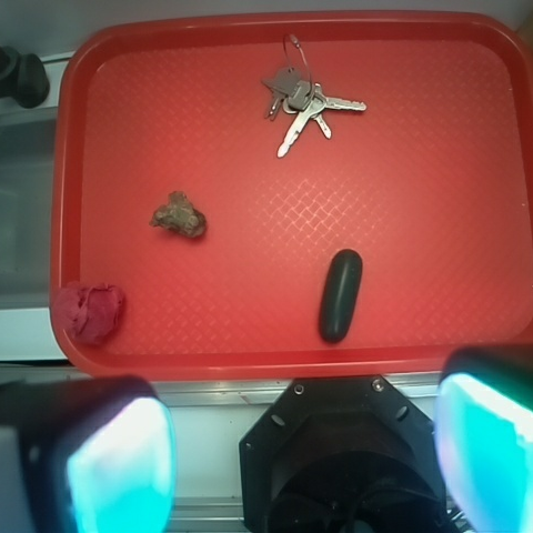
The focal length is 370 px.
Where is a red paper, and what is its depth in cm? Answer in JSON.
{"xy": [88, 313], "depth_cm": 25.1}
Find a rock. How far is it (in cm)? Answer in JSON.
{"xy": [179, 214], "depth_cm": 26.8}
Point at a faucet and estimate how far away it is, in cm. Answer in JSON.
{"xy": [3, 71], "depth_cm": 28.3}
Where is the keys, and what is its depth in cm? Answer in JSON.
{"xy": [301, 101], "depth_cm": 29.9}
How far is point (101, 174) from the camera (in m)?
0.299
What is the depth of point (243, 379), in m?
0.273
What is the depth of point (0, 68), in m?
0.280
